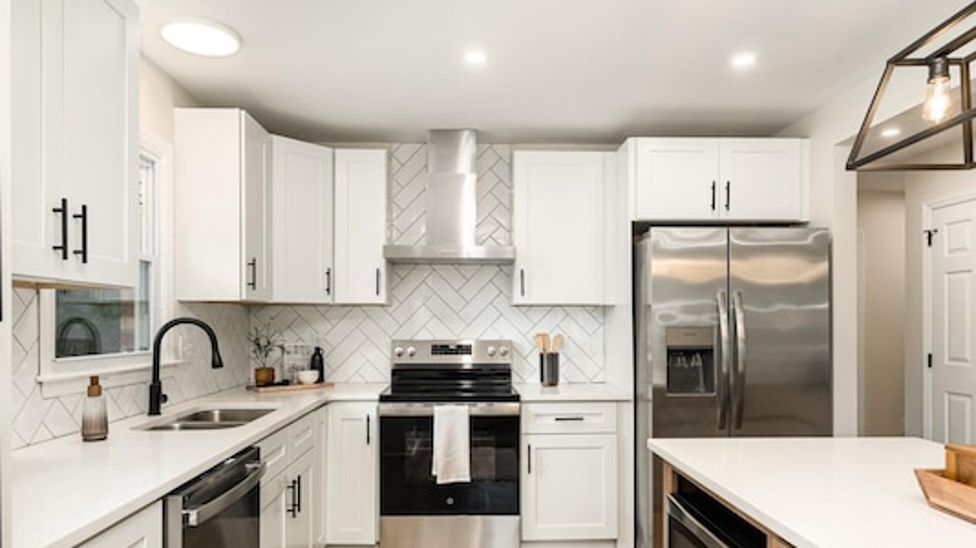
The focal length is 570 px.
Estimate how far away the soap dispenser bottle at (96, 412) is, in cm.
197.5
